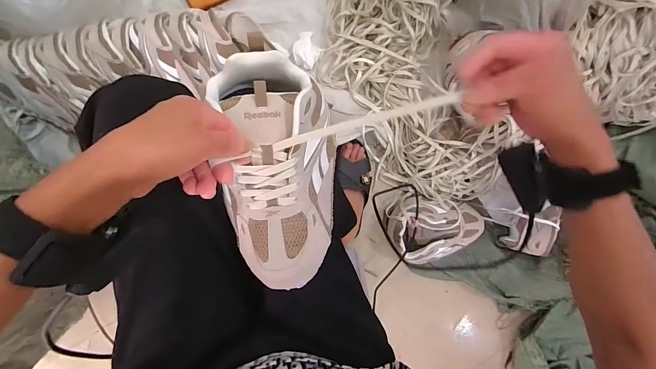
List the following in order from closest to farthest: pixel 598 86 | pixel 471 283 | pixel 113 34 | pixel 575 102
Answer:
pixel 575 102 → pixel 113 34 → pixel 598 86 → pixel 471 283

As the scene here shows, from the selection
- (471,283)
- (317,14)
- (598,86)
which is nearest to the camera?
(598,86)

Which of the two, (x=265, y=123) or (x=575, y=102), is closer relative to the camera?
(x=575, y=102)

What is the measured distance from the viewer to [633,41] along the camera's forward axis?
509mm

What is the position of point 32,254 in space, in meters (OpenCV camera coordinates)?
(-0.162, 0.039, 0.169)

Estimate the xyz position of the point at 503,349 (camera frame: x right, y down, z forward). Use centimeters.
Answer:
(45.8, 43.1, 80.0)

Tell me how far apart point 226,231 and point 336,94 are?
423 millimetres

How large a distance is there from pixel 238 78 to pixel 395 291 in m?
0.615

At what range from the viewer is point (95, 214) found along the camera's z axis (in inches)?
7.61

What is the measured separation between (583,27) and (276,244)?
0.621m

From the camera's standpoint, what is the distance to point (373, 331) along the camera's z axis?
0.384 m

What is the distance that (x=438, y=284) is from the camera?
75.8 cm

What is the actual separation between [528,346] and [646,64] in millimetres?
634

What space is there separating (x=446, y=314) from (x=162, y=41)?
2.763ft

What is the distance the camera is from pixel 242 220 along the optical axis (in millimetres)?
323

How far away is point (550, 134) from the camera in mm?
250

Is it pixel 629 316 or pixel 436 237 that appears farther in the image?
pixel 436 237

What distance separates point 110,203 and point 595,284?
0.385 meters

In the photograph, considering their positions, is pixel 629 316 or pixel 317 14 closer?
pixel 629 316

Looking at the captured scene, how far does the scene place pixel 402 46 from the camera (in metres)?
0.649

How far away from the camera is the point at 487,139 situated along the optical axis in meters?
0.641

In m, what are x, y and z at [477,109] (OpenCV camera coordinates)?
(0.133, -0.067, 0.274)

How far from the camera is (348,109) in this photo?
2.160ft
